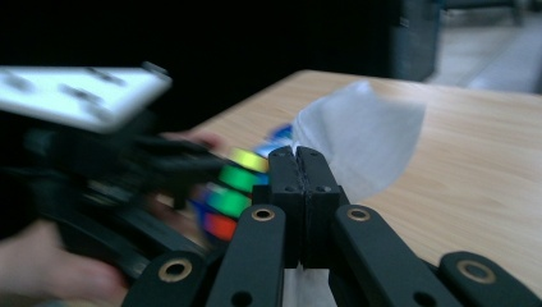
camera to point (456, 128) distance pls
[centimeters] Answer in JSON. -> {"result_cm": 37.1}
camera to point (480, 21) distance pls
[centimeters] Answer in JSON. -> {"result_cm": 280.6}
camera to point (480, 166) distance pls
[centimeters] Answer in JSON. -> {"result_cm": 30.4}
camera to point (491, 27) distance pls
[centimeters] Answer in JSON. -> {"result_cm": 258.7}
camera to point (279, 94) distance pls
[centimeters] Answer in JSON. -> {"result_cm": 60.9}
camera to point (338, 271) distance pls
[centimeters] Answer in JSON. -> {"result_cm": 7.2}
